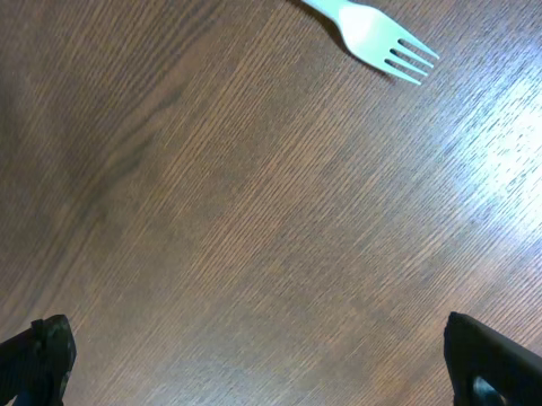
| nearest pick (the white plastic fork, the spot at (x=370, y=365)) | the white plastic fork |
| sensor-to-spot at (x=373, y=53) distance | 211mm |
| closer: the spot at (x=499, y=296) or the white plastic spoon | no white plastic spoon in view |
